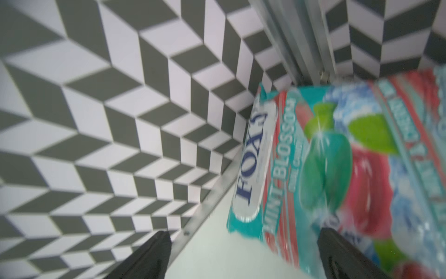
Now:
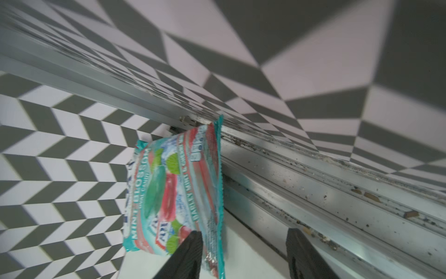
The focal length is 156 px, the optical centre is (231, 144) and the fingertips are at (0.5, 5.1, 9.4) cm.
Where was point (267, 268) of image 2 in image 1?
out of view
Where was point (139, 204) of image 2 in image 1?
[288, 183]
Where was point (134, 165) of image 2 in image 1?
[268, 119]
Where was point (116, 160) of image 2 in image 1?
[231, 103]
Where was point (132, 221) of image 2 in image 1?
[267, 203]
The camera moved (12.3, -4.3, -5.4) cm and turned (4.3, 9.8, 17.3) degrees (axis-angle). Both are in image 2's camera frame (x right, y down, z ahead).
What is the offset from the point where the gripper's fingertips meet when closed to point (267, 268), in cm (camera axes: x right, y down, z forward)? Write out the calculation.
Match in image 1: out of view, so can't triangulate
Depth by eye ≈ 10.8 cm
Right of the camera ≈ 2.5 cm
Down from the camera ≈ 8.0 cm
Offset = (right, down, depth) − fingertips = (2.5, 8.0, 10.8) − (0.5, 5.1, 9.4) = (2.0, 2.9, 1.4) cm
Would closing now pinch that exact spot? no
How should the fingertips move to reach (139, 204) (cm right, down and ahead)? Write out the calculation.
Match in image 1: (288, 183)
Lens distortion: small
With the camera's turn undone = (288, 183) rotated by (-4.3, -9.8, -17.3) degrees = (271, 179)
Disparity in x = 271 − 139 = 132 px
Pixels from centre = 271 − 231 = 40 px
Depth = (focal length × move right − pixels from centre × move ahead) ÷ disparity = (156 × 12.3 − 40 × (-5.4)) ÷ 132 = (1918.8 − (-216)) ÷ 132 = 2134.8 ÷ 132 = 16.2 cm
Right of the camera ≈ -9.7 cm
Down from the camera ≈ 5.8 cm
Offset = (right, down, depth) − fingertips = (-9.7, 5.8, 16.2) − (0.5, 5.1, 9.4) = (-10.2, 0.7, 6.8) cm
Would closing now pinch that exact spot? no
